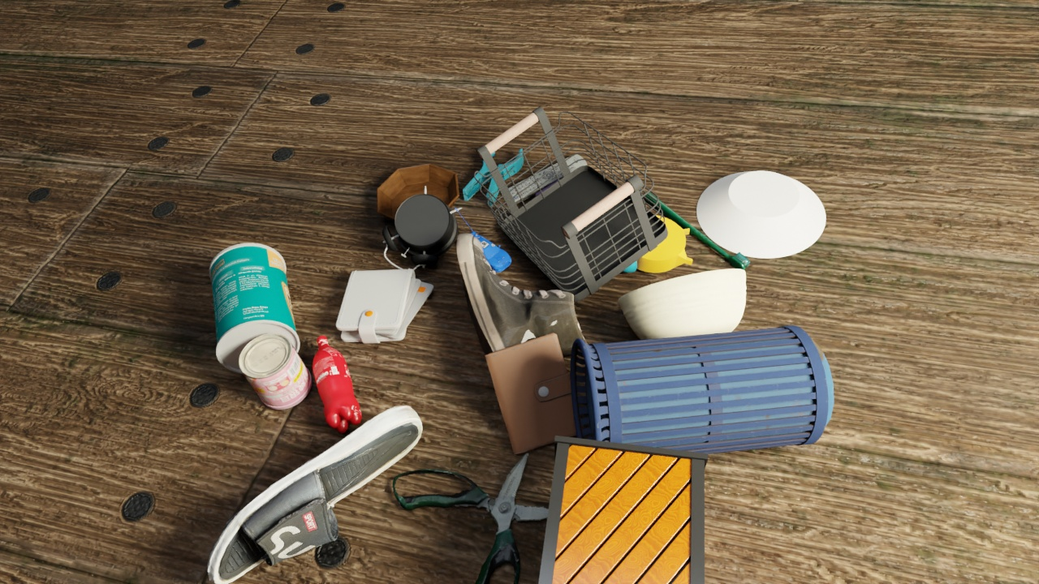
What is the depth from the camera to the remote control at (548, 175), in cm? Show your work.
Opposite edges: (512, 196), (582, 156)
Physical size parallel to the image plane ≈ 12.3 cm
Size in the image = √((582 - 512)² + (196 - 156)²) = 81 px
Focal length ≈ 740 px
Depth = focal length × physical size / size in the image = 740 × 12.3 / 81 = 112.4 cm
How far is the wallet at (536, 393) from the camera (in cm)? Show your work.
Opposite edges: (520, 343), (551, 443)
Physical size parallel to the image plane ≈ 11.9 cm
Size in the image = √((551 - 520)² + (443 - 343)²) = 105 px
Depth = focal length × physical size / size in the image = 740 × 11.9 / 105 = 83.9 cm
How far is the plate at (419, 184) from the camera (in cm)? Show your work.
Opposite edges: (377, 198), (457, 180)
Physical size parallel to the image plane ≈ 12.6 cm
Size in the image = √((457 - 377)² + (198 - 180)²) = 82 px
Depth = focal length × physical size / size in the image = 740 × 12.6 / 82 = 113.7 cm
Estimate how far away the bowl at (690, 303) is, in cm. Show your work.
Opposite edges: (619, 307), (746, 295)
Physical size parallel to the image plane ≈ 15.0 cm
Size in the image = √((746 - 619)² + (307 - 295)²) = 128 px
Depth = focal length × physical size / size in the image = 740 × 15.0 / 128 = 86.7 cm
